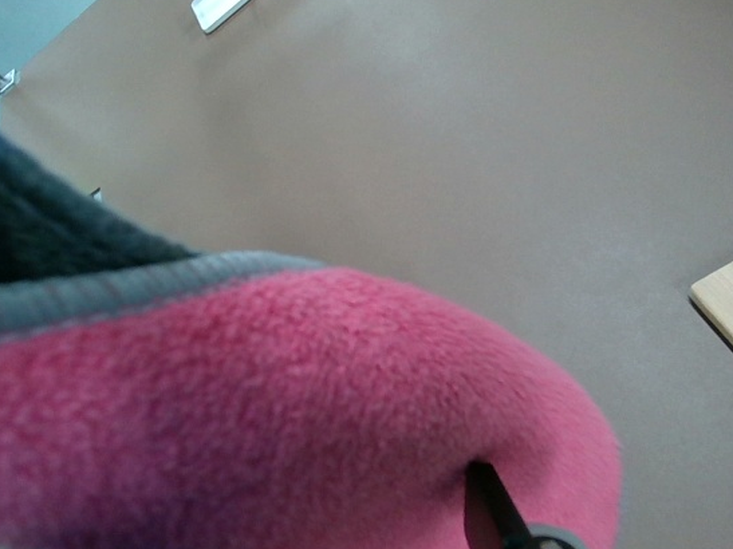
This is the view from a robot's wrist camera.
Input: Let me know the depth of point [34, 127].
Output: 102 cm
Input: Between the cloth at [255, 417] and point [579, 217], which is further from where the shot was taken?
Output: Point [579, 217]
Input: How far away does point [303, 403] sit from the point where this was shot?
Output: 11 cm
